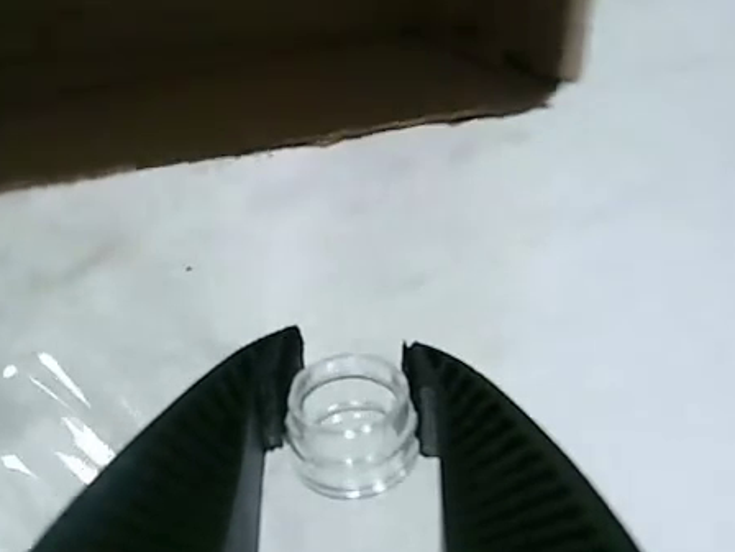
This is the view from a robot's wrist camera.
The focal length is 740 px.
(1) What's the z-distance of the surface at (56,424) from the camera?
Solution: 18.9 cm
(2) Can you tell how much farther the camera is from the surface at (407,551) than from the surface at (698,120)?
Solution: 4.0 cm
(3) I'm trying to figure out if the surface at (527,528) or the surface at (415,184) is closer to the camera. Which?
Solution: The surface at (527,528)
(4) Depth reading at the surface at (553,165)?
Solution: 19.0 cm
